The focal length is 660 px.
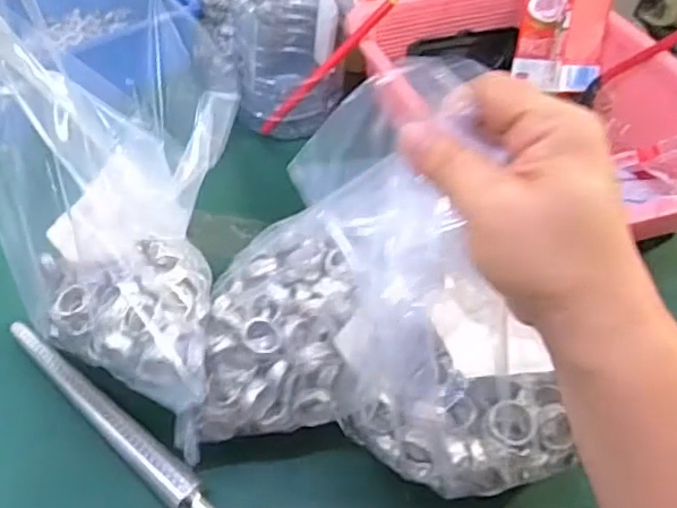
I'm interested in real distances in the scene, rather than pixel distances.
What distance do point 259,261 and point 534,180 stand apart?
0.689 ft

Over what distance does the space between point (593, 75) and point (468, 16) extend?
0.404 ft

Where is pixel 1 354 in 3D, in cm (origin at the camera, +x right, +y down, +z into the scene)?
(-24.0, 7.2, 43.9)

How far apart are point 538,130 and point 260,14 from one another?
0.418 meters

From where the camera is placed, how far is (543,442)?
1.169 ft

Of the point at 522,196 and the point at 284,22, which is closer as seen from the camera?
the point at 522,196

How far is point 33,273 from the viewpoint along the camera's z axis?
34.8 cm

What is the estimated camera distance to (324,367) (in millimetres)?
389

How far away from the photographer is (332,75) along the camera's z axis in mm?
590

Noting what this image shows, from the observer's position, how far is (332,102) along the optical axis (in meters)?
0.601

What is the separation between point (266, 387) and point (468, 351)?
9.33 inches

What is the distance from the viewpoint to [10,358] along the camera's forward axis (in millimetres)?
438

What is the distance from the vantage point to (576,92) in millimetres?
610

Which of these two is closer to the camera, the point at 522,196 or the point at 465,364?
the point at 522,196

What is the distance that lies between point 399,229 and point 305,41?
39.1 cm

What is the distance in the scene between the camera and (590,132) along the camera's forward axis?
0.872 feet

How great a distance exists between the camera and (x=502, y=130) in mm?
278

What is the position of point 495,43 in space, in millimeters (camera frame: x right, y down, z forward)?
(148, -209, 689)

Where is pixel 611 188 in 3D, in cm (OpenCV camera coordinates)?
(9.9, -2.5, 26.8)

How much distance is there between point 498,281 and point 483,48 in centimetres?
48.5
